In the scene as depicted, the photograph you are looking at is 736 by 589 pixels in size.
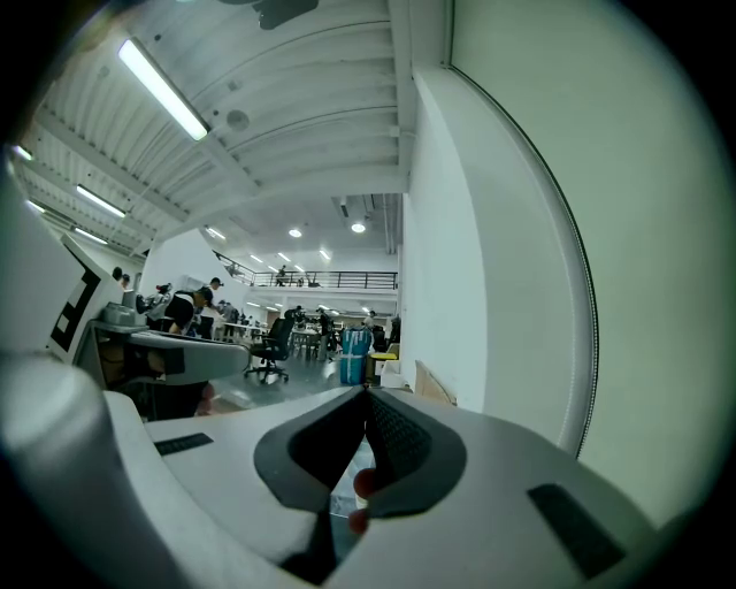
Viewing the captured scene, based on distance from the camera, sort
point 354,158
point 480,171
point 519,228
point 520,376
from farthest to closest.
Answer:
point 354,158 > point 480,171 > point 519,228 > point 520,376

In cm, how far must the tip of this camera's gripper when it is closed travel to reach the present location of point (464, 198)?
34.5

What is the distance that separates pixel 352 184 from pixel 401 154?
62.8cm

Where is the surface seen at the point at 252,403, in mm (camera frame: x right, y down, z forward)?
(-1304, 1214, 1554)

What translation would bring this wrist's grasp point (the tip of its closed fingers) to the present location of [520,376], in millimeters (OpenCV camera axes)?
(210, 55, 67)

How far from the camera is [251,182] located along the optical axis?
176.5 centimetres

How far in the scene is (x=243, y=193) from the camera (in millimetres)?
1916

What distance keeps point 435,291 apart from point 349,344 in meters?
2.48

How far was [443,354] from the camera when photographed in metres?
0.43

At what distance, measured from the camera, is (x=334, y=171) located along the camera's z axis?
1788 mm

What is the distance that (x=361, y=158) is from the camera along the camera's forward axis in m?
1.65

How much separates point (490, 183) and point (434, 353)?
50.0 cm

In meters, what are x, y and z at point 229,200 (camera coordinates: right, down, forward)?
(-2.031, -1.392, 1.948)

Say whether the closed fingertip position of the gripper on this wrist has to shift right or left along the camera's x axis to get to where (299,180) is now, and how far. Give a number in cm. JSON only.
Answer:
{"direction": "left", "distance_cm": 83.7}

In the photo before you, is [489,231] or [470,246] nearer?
[489,231]

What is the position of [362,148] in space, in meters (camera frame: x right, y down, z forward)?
(-0.057, -1.572, 1.530)

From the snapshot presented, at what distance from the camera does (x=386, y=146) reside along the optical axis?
1500 millimetres

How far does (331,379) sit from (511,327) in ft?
10.70

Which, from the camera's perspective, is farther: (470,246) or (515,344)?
(470,246)

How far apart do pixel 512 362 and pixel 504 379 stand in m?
0.02

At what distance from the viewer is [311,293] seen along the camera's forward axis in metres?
5.52

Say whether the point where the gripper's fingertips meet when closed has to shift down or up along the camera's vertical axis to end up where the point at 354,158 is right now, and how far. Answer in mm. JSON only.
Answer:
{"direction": "up", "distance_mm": 1601}

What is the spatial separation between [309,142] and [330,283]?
464.2 centimetres

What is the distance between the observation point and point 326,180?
1792 millimetres

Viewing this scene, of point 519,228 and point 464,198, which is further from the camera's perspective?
point 464,198

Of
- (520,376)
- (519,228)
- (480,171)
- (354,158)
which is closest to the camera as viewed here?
(520,376)

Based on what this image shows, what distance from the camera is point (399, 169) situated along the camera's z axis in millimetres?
1626
